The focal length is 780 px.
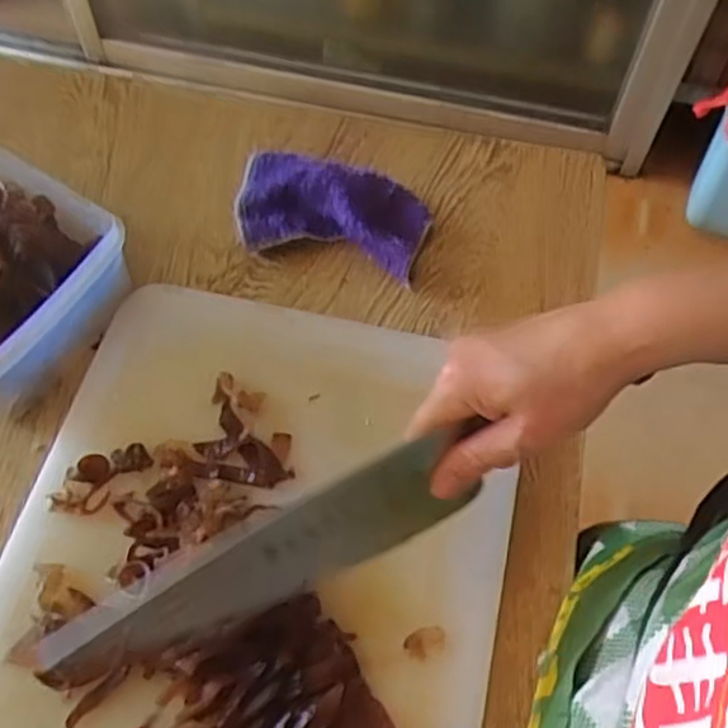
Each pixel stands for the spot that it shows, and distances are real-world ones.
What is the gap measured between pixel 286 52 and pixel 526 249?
1104 mm

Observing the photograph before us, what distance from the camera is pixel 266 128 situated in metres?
0.66

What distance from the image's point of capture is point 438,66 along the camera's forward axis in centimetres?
142.6

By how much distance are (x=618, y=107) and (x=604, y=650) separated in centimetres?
119.7

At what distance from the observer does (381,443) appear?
1.631 ft

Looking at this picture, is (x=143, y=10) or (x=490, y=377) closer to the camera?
(x=490, y=377)

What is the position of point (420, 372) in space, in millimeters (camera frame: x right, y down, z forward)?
(38, 6, 521)

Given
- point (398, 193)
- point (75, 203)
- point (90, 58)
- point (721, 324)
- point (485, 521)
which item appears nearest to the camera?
point (721, 324)

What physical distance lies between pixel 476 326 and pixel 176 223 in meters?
0.25

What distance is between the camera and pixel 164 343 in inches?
20.89

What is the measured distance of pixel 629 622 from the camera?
35.8 centimetres

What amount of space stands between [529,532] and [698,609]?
256 mm

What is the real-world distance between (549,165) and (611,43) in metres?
0.82

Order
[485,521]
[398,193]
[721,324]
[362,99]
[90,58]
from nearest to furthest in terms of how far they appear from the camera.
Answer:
[721,324], [485,521], [398,193], [362,99], [90,58]

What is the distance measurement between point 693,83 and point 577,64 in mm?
199

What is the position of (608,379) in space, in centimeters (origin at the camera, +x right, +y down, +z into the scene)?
(11.0, 0.7, 35.2)

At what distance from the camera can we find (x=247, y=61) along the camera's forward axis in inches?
61.20

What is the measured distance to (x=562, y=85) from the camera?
1.39m

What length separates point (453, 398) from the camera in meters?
0.37

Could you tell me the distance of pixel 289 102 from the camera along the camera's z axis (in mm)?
1549

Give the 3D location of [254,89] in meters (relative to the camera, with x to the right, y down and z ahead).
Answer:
(-0.219, -0.550, 1.570)

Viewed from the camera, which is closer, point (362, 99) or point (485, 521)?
point (485, 521)

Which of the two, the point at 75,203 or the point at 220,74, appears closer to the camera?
the point at 75,203
